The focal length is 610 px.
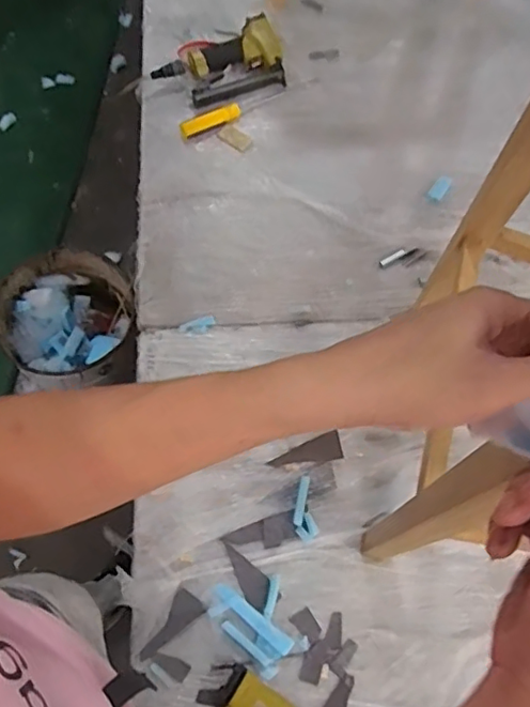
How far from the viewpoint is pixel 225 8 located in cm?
123.7

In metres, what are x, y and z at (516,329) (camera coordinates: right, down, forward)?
(0.120, -0.011, 0.292)

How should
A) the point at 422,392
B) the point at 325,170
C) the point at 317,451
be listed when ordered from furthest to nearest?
the point at 325,170 → the point at 317,451 → the point at 422,392

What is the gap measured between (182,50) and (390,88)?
0.392m

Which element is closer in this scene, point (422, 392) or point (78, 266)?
point (422, 392)

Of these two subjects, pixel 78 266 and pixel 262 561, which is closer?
pixel 262 561

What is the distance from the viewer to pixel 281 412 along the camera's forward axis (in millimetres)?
282

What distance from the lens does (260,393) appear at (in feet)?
0.942

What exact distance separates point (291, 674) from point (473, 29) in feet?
3.943

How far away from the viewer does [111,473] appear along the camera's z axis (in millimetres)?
312

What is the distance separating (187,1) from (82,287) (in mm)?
611

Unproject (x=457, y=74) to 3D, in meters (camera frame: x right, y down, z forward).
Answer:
(0.362, -0.522, 1.164)

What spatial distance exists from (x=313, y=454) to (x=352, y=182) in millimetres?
488

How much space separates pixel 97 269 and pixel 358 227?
2.005 ft

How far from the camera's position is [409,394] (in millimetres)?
266

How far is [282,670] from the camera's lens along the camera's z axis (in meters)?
0.745

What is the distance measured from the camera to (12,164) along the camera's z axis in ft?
5.858

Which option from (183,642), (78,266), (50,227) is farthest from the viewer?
(50,227)

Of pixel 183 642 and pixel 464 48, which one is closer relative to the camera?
pixel 183 642

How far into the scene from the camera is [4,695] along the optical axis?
0.958 feet

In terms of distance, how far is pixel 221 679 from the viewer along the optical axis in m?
0.737

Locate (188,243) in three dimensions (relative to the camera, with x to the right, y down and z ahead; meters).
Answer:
(-0.124, -0.178, 0.992)

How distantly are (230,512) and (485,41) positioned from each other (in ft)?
3.350
